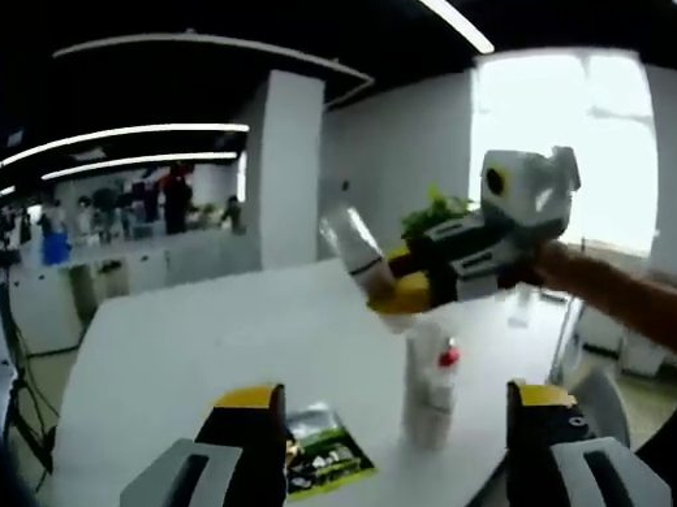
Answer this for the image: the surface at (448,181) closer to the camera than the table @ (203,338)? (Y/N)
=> N
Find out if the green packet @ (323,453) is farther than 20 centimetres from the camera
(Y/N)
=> Y
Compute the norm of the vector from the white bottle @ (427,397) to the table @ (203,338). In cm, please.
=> 55.7 centimetres
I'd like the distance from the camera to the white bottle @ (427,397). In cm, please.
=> 28.8 centimetres
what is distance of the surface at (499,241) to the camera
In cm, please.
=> 21.0 centimetres
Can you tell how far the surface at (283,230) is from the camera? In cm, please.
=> 296.7 centimetres
